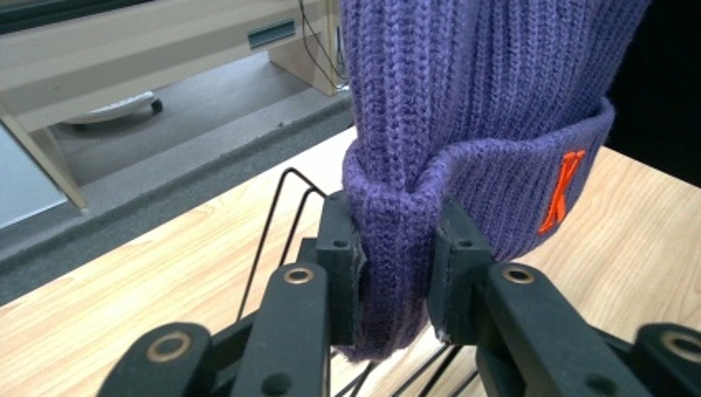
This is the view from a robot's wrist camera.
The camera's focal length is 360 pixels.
Which is more close to camera, point column 177, row 187 or point column 528, row 47? Tell me briefly. Answer: Point column 528, row 47, by the look of it.
How far is point column 228, row 126 away from the cuff at pixel column 395, row 248? Tell me briefly. Answer: That's roughly 1.65 metres.
Is the cuff at pixel column 395, row 248 out past 0.056 metres from the camera? Answer: yep
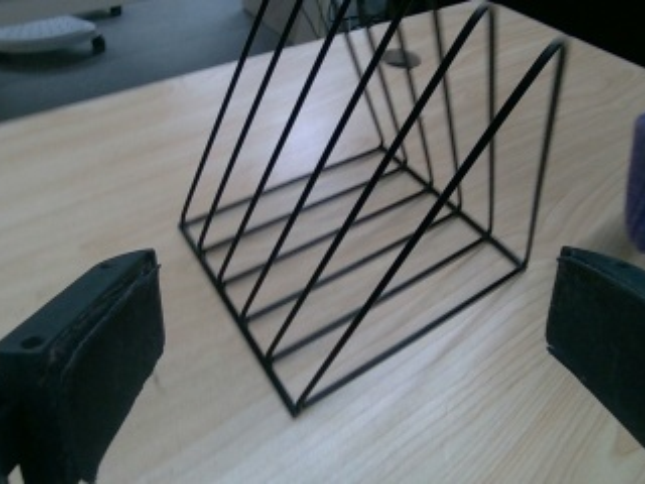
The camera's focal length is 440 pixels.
Which is more close to camera, point column 67, row 23 or point column 311, row 347? Tell me briefly. Answer: Point column 311, row 347, by the look of it.
How far is point column 456, row 400 away from point column 311, row 347? Tell me briefly. Answer: That's roughly 0.09 metres.
Is point column 355, row 174 out past 0.8 metres from the camera? Answer: nope
